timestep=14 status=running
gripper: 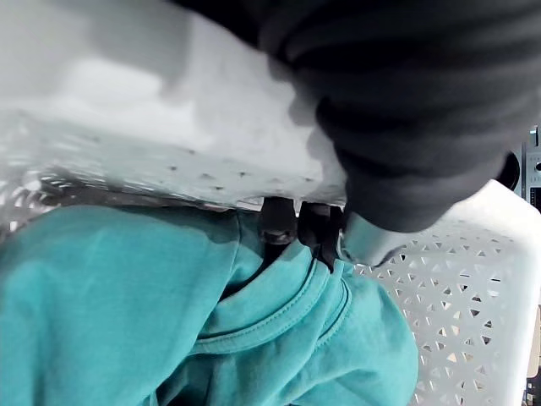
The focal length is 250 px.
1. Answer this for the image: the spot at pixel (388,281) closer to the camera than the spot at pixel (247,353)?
No.
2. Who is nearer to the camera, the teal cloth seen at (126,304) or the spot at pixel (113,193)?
The teal cloth seen at (126,304).
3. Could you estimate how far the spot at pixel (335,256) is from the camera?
11.1 centimetres.
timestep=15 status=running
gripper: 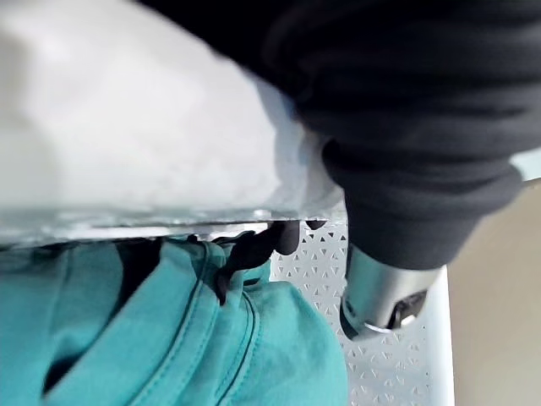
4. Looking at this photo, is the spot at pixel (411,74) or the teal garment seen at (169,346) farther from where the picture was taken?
The teal garment seen at (169,346).
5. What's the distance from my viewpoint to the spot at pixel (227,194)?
8.4 centimetres.
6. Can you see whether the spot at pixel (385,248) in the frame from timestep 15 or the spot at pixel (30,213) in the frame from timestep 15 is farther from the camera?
The spot at pixel (385,248) in the frame from timestep 15.
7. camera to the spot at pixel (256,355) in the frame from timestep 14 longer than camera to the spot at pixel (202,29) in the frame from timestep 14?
Yes.
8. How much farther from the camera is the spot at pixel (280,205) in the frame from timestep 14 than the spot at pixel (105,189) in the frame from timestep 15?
3.7 centimetres.
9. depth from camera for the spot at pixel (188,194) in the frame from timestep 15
7.6 centimetres.
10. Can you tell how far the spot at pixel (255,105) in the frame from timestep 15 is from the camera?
6.7 centimetres.
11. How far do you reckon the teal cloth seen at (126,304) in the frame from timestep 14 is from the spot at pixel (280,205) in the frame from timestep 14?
6.6 centimetres.
